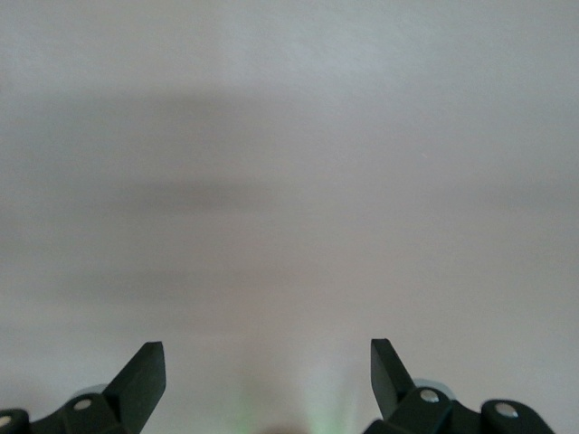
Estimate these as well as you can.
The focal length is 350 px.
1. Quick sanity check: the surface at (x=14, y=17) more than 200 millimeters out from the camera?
Yes
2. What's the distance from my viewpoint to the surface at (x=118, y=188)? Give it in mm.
463 millimeters
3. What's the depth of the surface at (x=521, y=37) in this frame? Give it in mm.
418 millimeters
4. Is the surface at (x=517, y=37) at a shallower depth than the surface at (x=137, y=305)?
Yes
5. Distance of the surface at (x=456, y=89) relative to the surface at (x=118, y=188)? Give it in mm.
454 millimeters
